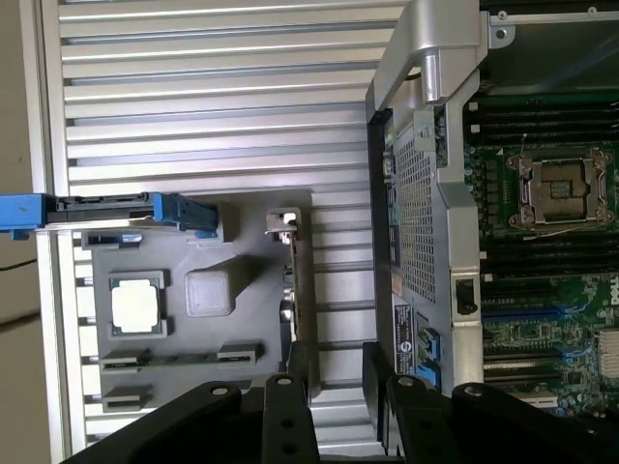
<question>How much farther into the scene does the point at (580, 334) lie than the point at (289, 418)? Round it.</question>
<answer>~0.27 m.</answer>
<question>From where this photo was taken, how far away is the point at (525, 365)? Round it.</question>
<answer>~0.36 m.</answer>
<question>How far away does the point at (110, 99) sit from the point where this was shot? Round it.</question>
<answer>~0.38 m.</answer>
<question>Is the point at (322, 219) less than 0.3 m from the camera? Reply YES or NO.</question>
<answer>NO.</answer>
